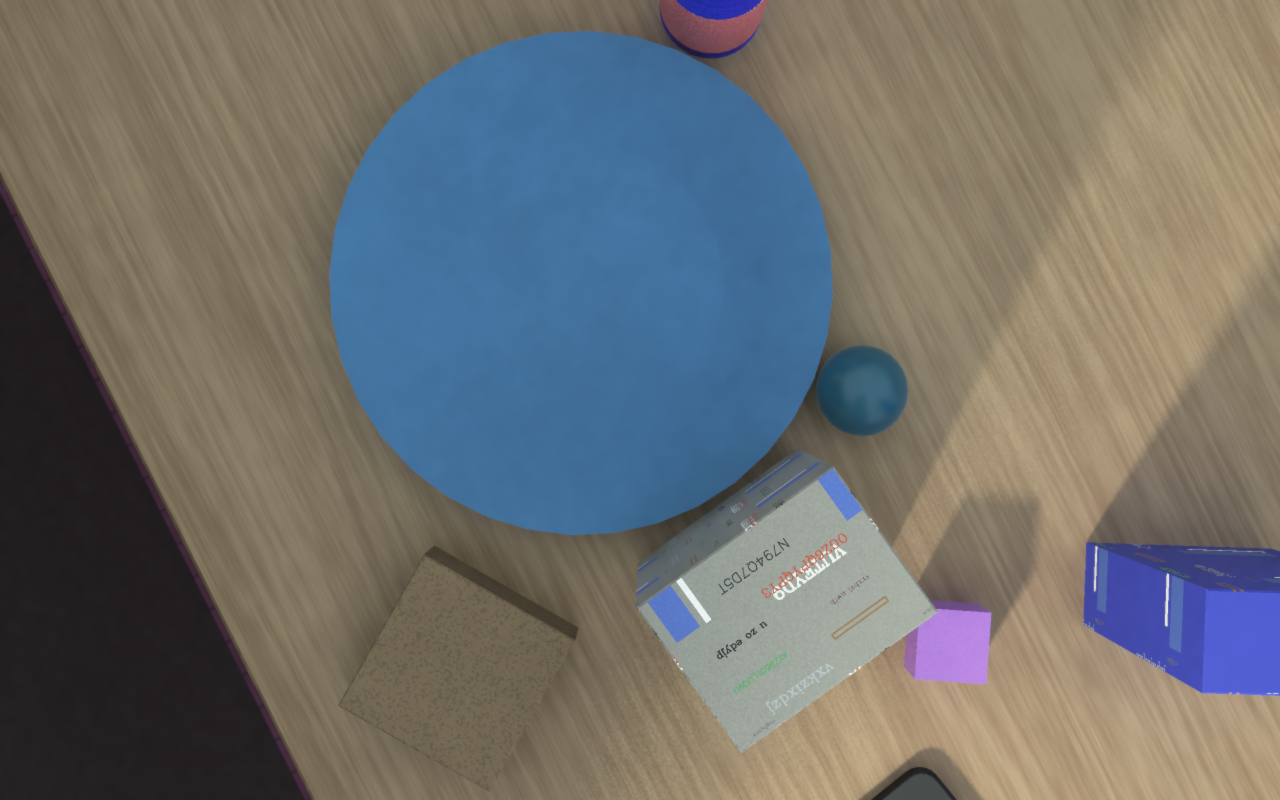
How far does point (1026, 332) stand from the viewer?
844mm

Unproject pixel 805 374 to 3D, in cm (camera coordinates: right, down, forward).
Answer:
(7.7, -1.2, 82.1)

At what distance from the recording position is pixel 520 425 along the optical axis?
2.755ft

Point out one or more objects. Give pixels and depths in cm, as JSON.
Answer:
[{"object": "plate", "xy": [581, 282], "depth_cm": 84.0}]

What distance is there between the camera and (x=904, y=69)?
842 millimetres

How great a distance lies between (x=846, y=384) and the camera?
80.4 cm

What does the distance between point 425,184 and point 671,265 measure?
0.123 meters

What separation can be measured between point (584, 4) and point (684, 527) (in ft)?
0.838

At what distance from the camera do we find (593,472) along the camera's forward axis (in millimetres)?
834

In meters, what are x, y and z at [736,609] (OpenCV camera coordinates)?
(0.038, 0.082, 0.685)

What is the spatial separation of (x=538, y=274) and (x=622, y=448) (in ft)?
0.303

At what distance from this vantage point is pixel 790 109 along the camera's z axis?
843 mm

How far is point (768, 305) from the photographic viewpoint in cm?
83.2

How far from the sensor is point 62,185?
84.4 centimetres

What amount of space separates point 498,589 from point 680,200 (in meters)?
0.204
